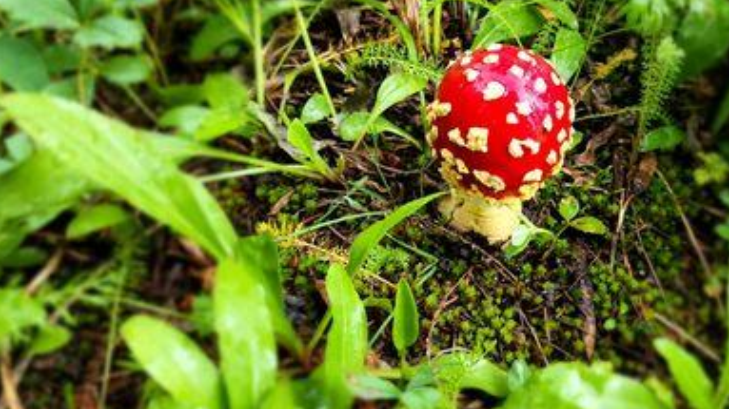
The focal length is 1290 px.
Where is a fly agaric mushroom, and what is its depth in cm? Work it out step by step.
Pixel: (497, 136)
Opposite edges: (480, 233), (512, 46)
Apparent size = √((512 - 480)² + (233 - 46)²) = 190 px
Physical size ≈ 8.4 cm
Distance from the camera = focal length × physical size / apparent size = 1290 × 8.4 / 190 = 57.0 cm
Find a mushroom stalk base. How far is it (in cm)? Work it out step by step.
Pixel: (482, 215)
Opposite edges: (440, 204), (518, 223)
Apparent size = √((518 - 440)² + (223 - 204)²) = 80 px
Physical size ≈ 3.4 cm
Distance from the camera = focal length × physical size / apparent size = 1290 × 3.4 / 80 = 54.8 cm
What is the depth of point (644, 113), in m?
0.498
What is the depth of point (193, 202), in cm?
72.4
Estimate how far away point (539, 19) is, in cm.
52.7
